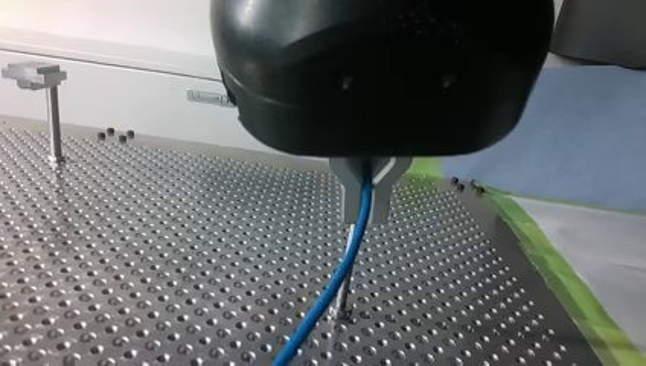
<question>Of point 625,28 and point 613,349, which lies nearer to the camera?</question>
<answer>point 613,349</answer>
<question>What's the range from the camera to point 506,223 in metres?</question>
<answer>0.581 m</answer>
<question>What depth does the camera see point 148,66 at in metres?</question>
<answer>1.096 m</answer>
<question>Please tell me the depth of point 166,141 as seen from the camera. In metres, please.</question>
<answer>0.693 m</answer>
